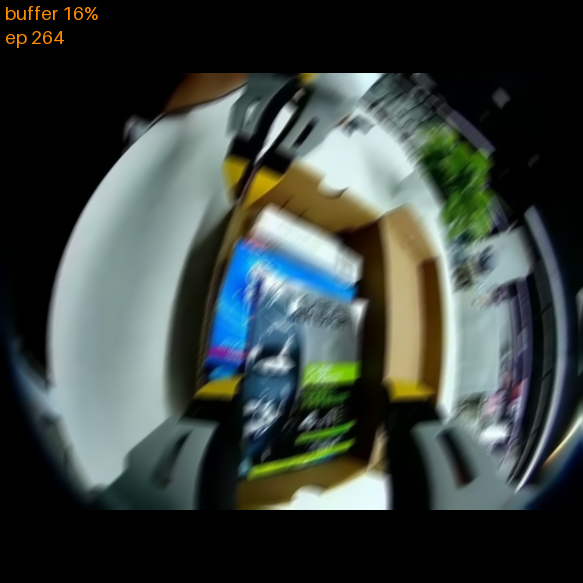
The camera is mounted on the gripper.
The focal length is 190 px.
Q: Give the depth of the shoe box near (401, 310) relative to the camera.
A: 20.3 cm
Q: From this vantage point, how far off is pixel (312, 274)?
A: 17.9 cm
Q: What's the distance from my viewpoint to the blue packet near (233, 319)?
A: 12.7 cm
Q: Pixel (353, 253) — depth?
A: 22.8 cm
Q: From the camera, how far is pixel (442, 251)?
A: 71.2 cm
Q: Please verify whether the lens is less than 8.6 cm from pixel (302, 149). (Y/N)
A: N
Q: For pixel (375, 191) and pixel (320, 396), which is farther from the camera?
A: pixel (375, 191)
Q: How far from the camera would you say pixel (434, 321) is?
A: 26.0 cm
